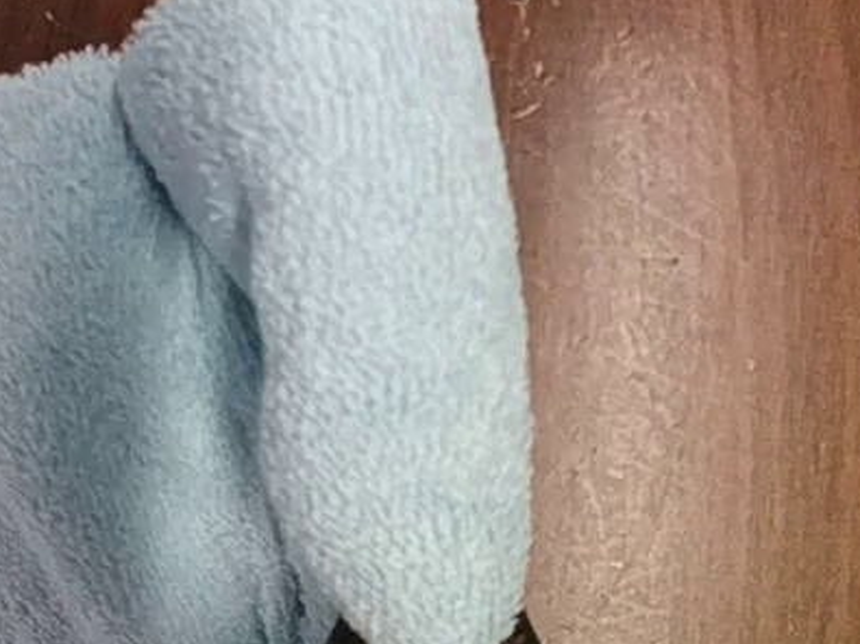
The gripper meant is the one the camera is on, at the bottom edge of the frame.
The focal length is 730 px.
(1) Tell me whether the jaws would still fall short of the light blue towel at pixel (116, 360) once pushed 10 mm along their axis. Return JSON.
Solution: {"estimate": true}
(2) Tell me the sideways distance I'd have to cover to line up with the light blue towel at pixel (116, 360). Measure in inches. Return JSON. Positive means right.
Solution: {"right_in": -1.8}
